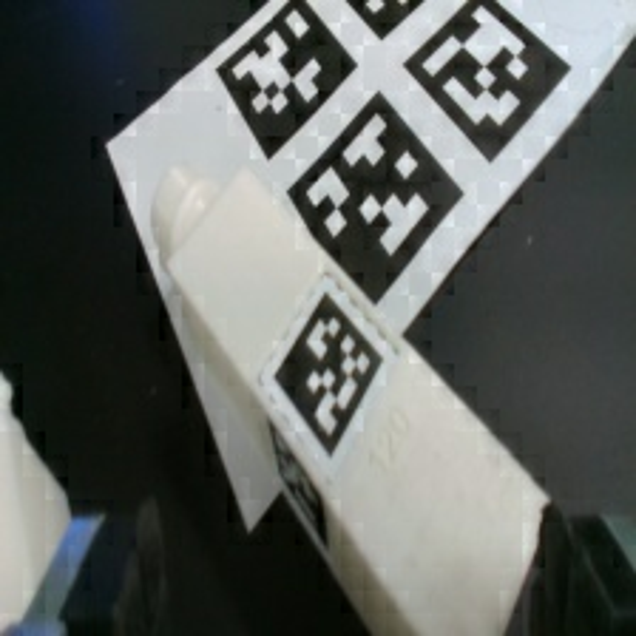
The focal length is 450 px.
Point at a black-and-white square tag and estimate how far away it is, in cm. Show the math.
Location: (293, 63)
Edges: (252, 40), (315, 110)
Apparent size = √((315 − 252)² + (110 − 40)²) = 94 px
True size ≈ 4.4 cm
Depth = focal length × true size / apparent size = 450 × 4.4 / 94 = 21.1 cm
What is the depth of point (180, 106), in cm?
20.6
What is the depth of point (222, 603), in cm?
12.5
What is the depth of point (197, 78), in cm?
21.2
